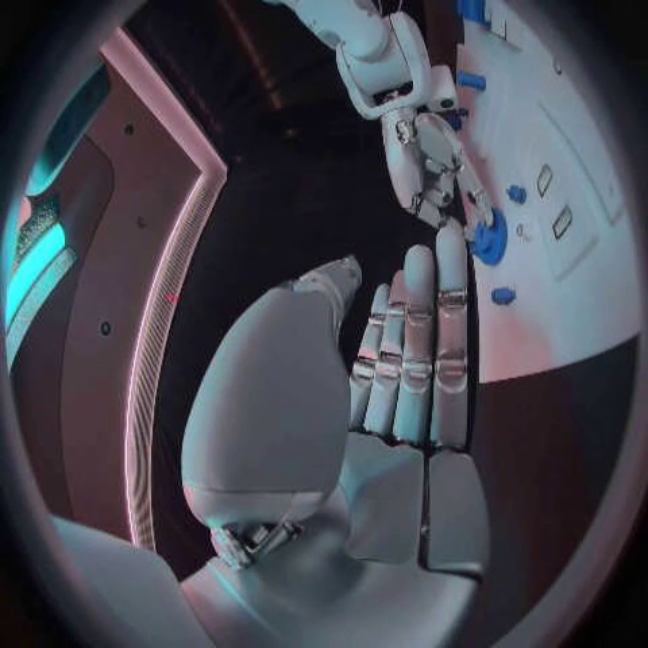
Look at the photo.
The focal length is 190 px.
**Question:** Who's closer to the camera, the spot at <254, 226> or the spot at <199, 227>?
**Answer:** the spot at <254, 226>

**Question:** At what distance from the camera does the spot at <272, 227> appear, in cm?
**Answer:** 93 centimeters

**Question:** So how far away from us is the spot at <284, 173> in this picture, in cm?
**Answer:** 106 centimeters

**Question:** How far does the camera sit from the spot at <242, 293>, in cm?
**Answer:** 87 centimeters

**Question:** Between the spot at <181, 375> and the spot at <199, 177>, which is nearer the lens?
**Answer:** the spot at <181, 375>

